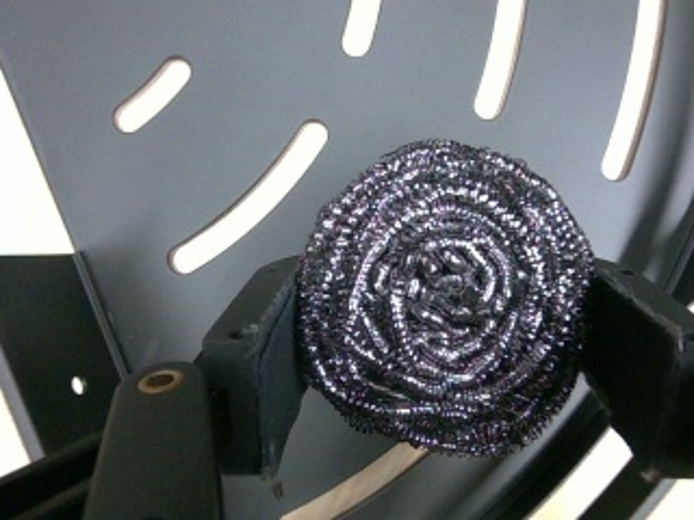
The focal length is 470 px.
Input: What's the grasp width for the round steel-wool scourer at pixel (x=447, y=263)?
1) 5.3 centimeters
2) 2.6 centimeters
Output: 1
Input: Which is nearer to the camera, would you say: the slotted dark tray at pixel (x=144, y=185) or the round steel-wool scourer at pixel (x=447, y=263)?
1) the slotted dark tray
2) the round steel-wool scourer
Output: 2
